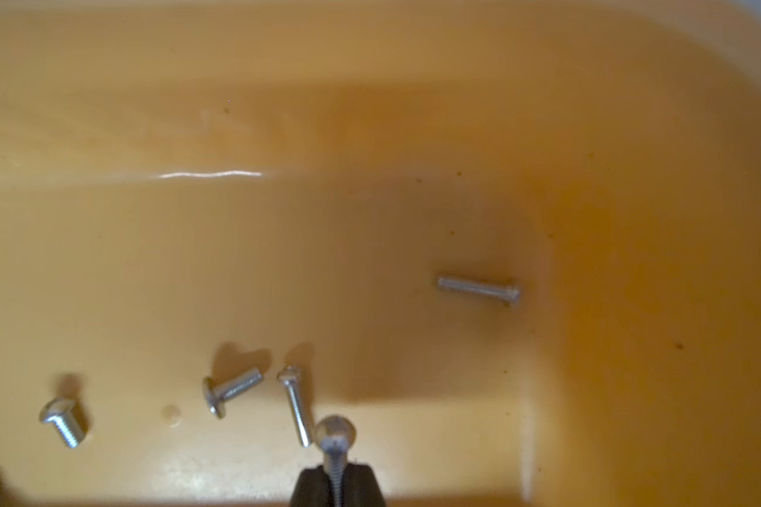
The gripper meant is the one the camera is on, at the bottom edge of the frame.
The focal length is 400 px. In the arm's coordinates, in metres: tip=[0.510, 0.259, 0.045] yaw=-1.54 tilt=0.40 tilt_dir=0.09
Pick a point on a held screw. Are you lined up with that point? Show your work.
Held screw: at (337, 432)
Spot straight below the gripper: (333, 457)
Gap right in the image ~ 0.000 m
Gap up in the image ~ 0.006 m
Image right, in the arm's axes = (cos(yaw), sin(yaw)) = (cos(-1.54), sin(-1.54)) = (0.031, -1.000)
Image up, in the arm's axes = (-sin(yaw), cos(yaw)) = (1.000, 0.031)
Move = gap right * image right + gap up * image up = 0.000 * (0.031, -1.000) + 0.006 * (1.000, 0.031) = (0.006, 0.000) m
New position = tip + move = (0.510, 0.259) + (0.006, 0.000) = (0.516, 0.259) m
Distance to move = sqrt(0.006**2 + 0.000**2) = 0.006 m
Lined up (within 0.02 m)? 0.006 < 0.02, so yes
